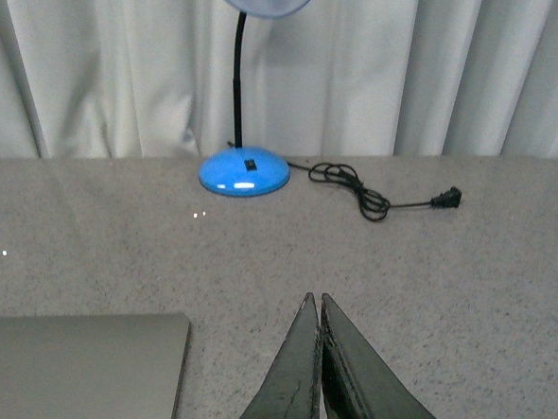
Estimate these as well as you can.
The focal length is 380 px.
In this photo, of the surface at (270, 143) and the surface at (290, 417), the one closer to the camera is the surface at (290, 417).
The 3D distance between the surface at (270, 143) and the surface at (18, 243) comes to 40 cm.
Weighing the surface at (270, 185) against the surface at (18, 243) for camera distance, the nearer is the surface at (18, 243).
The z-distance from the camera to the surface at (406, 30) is 57 cm.
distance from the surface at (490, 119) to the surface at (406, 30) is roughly 24 cm
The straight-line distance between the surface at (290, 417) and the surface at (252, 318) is 30 cm.
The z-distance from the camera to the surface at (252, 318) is 35 cm.
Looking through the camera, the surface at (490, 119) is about 67 cm away.
